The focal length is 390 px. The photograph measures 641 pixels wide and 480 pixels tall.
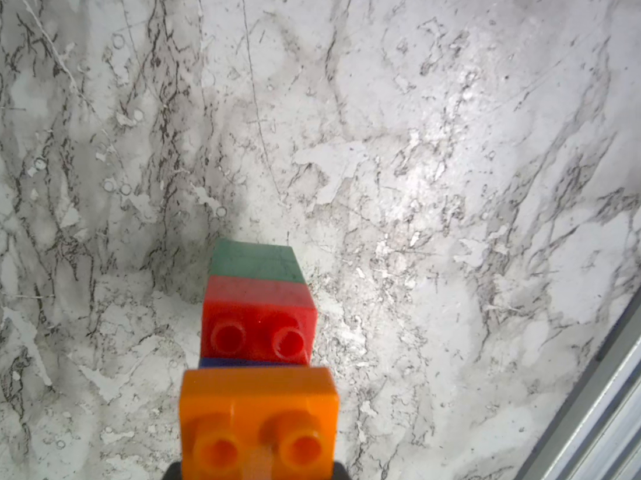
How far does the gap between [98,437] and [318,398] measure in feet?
0.61

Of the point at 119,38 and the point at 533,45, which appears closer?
the point at 119,38

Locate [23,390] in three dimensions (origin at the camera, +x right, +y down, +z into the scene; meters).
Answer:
(-0.158, 0.075, 0.180)

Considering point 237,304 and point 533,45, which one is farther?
point 533,45

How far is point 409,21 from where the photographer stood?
181 millimetres

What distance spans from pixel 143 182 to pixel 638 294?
0.27 m

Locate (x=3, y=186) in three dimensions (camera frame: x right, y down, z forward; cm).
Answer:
(-14.2, -2.3, 15.4)

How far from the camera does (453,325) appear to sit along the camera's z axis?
0.752 ft

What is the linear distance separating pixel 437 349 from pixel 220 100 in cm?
16.8

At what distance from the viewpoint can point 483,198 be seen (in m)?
0.21

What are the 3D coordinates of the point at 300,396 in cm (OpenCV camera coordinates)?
(-0.4, 3.0, 7.8)

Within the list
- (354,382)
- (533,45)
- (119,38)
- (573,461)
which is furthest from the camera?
(573,461)

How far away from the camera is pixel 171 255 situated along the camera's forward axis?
0.18 metres

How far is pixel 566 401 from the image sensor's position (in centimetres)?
26.1

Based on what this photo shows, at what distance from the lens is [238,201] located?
18.3 cm

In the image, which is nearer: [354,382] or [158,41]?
[158,41]

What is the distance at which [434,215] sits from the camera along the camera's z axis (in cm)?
20.9

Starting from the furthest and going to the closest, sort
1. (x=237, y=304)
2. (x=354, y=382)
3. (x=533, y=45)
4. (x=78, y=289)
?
(x=354, y=382) > (x=533, y=45) > (x=78, y=289) > (x=237, y=304)

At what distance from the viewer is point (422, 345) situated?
0.23 m

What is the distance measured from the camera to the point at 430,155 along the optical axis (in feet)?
0.66

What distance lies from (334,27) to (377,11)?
0.02 metres

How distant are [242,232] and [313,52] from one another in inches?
3.18

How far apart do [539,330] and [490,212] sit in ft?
0.25
